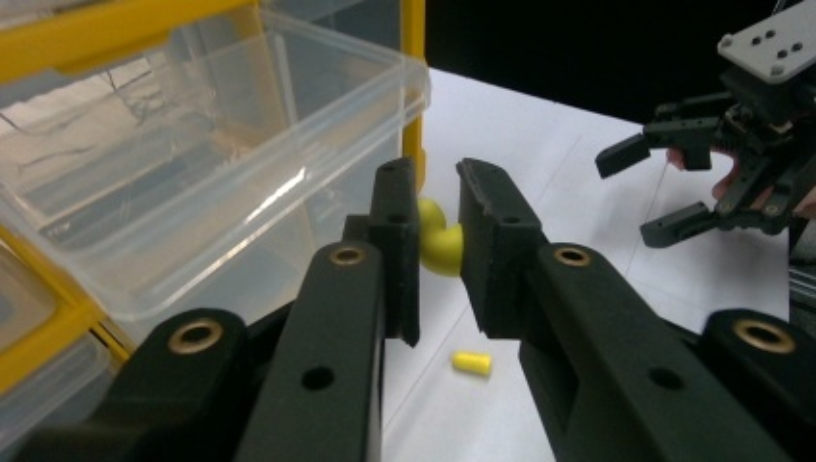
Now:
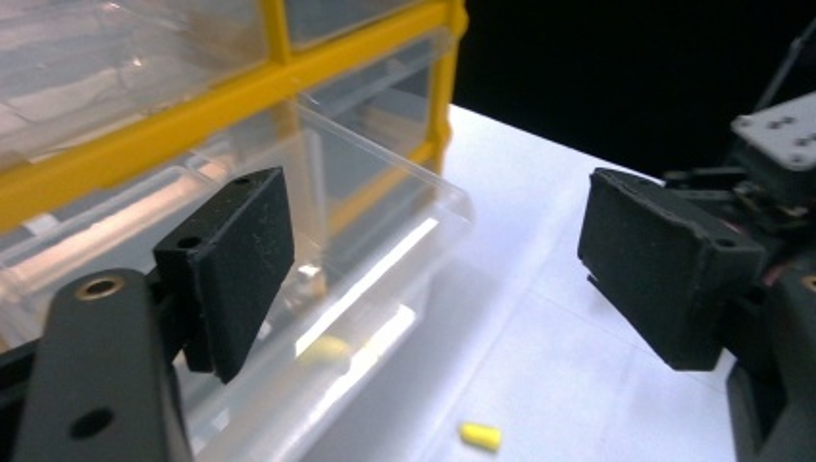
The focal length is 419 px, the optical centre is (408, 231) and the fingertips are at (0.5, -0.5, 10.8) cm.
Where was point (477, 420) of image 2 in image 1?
[468, 349]
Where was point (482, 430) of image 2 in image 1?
[473, 357]
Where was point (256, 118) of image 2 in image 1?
[220, 25]
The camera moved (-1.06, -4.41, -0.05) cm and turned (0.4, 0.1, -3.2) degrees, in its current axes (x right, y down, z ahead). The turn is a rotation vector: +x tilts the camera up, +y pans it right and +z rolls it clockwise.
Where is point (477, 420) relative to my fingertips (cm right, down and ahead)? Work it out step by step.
Match in image 1: (468, 349)
Lens distortion: small
Without the rotation = (468, 349) rotated by (-0.4, -0.1, 3.2) degrees = (461, 355)
Parallax in y = 355 - 420 = -65 px
Pixels from centre = 355 - 231 = 124 px
Depth = (focal length * move down - pixels from centre * move ahead) / parallax = (419 * (-4.41) - 124 * (-0.05)) / (-65) = (-1847.79 - (-6.2)) / (-65) = -1841.59 / (-65) = 28.3 cm
Right of the camera = (x - centre x) * depth / focal length = (477 - 408) * 28.3 / 419 = 4.7 cm
Down from the camera = (y - centre y) * depth / focal length = (420 - 231) * 28.3 / 419 = 12.8 cm
From the fingertips = (right, down, depth) - fingertips = (4.7, 12.8, 28.3) - (0.5, -0.5, 10.8) = (4.2, 13.3, 17.5) cm
Between the fingers? no
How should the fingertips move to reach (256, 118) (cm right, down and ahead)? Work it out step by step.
Match in image 1: (220, 25)
Lens distortion: small
Without the rotation = (220, 25) rotated by (-0.4, -0.1, 3.2) degrees = (231, 18)
Parallax in y = 18 - 118 = -100 px
Pixels from centre = 18 - 231 = -213 px
Depth = (focal length * move down - pixels from centre * move ahead) / parallax = (419 * (-4.41) - (-213) * (-0.05)) / (-100) = (-1847.79 - 10.65) / (-100) = -1858.44 / (-100) = 18.6 cm
Right of the camera = (x - centre x) * depth / focal length = (256 - 408) * 18.6 / 419 = -6.7 cm
Down from the camera = (y - centre y) * depth / focal length = (118 - 231) * 18.6 / 419 = -5.0 cm
From the fingertips = (right, down, depth) - fingertips = (-6.7, -5.0, 18.6) - (0.5, -0.5, 10.8) = (-7.2, -4.5, 7.8) cm
Between the fingers? no
